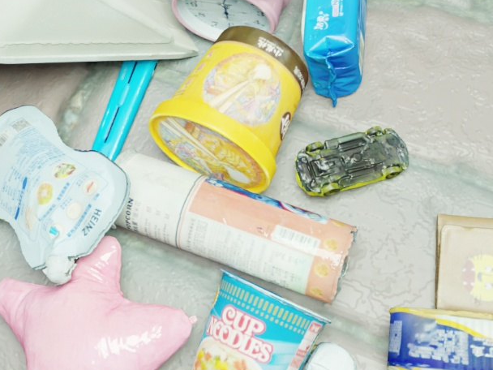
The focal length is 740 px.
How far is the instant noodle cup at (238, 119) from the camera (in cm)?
66.7
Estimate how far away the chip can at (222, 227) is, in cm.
64.1
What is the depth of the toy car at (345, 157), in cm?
67.1
